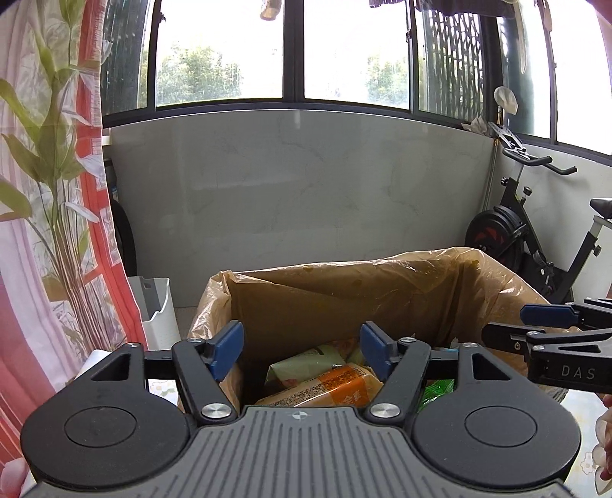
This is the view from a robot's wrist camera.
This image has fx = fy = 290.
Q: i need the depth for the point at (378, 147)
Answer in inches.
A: 54.7 in, roughly.
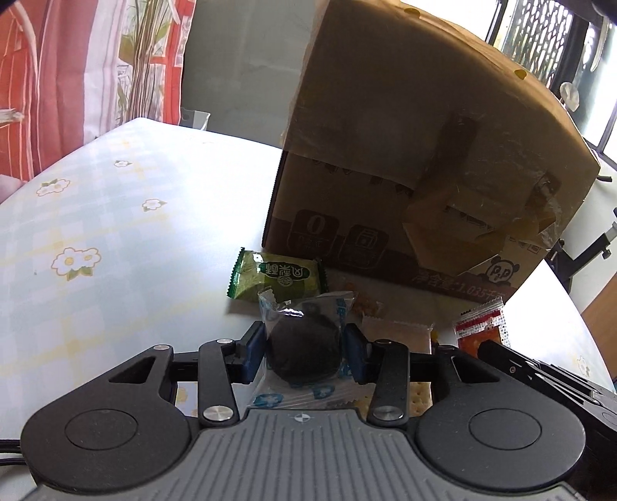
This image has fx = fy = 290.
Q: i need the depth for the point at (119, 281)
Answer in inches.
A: 7.2 in, roughly.
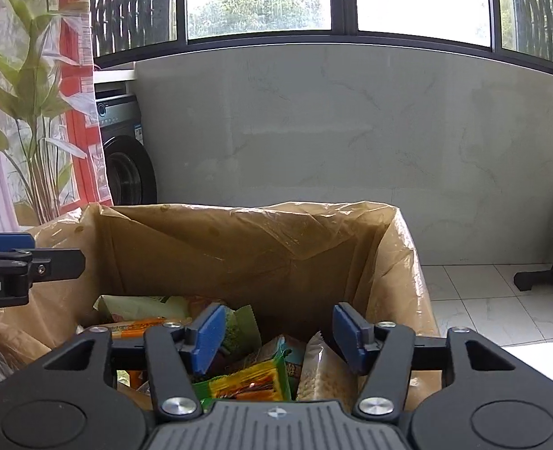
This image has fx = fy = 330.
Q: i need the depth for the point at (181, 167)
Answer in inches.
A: 57.7 in, roughly.
